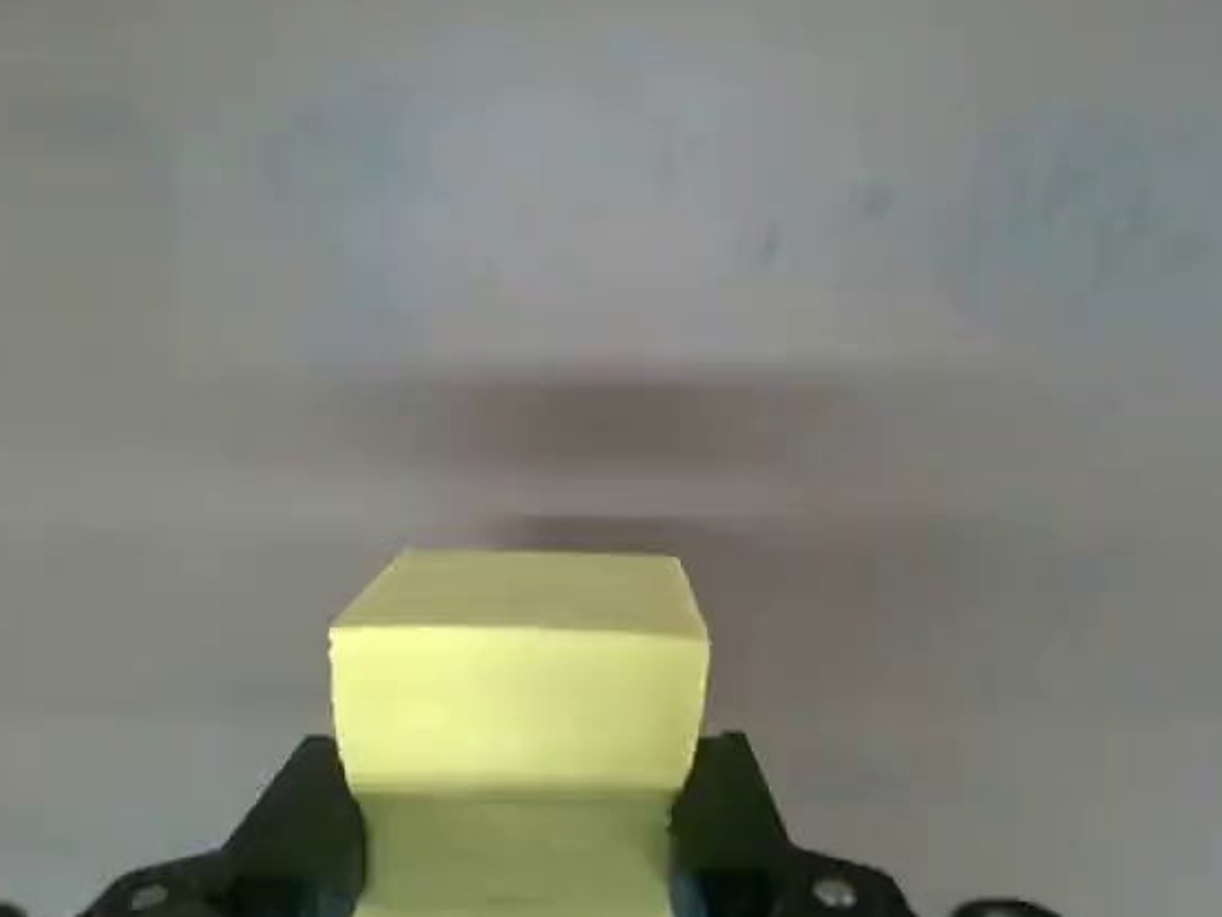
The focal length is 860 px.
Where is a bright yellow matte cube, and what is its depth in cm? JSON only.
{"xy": [518, 690], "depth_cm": 12.4}
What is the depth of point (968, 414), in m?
0.26
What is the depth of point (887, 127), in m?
0.25
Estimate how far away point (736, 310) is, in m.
0.26
